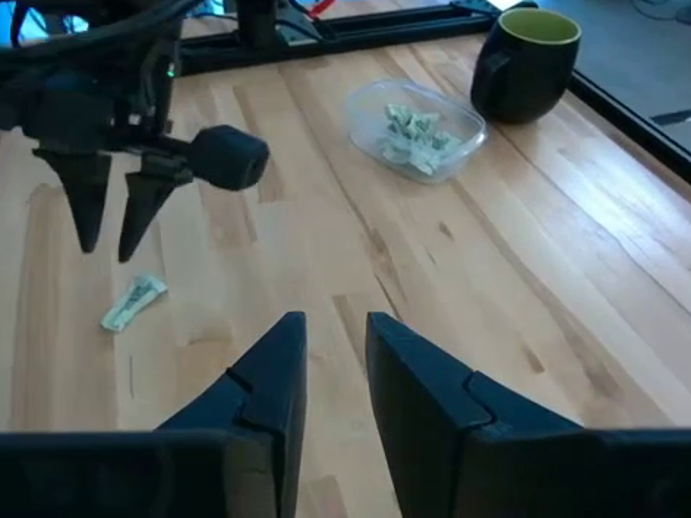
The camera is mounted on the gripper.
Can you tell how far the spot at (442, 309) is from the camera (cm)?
40.0 cm

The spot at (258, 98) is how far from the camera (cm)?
60.0 cm

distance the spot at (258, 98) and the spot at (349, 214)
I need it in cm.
23.7 cm

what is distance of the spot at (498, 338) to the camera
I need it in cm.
38.5 cm

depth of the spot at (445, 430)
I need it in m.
0.067 m

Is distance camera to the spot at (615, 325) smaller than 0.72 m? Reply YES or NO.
YES

